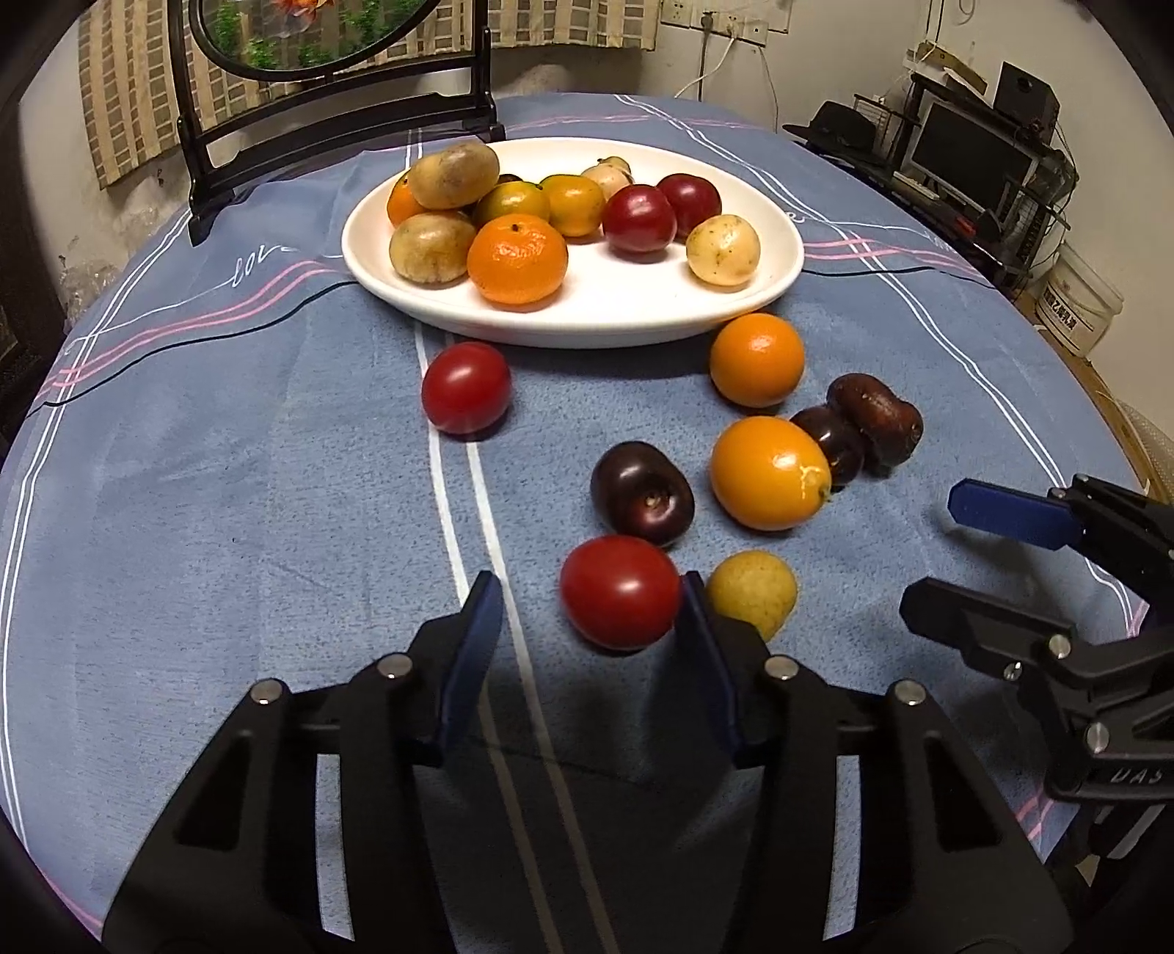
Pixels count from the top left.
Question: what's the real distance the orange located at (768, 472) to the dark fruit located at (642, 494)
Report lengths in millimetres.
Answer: 37 mm

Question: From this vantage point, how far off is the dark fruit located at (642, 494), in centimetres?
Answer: 12.1 cm

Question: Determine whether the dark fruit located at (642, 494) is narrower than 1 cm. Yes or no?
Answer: no

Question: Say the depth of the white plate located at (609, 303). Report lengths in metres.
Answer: 0.200 m

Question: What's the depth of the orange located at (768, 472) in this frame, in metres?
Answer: 0.120 m

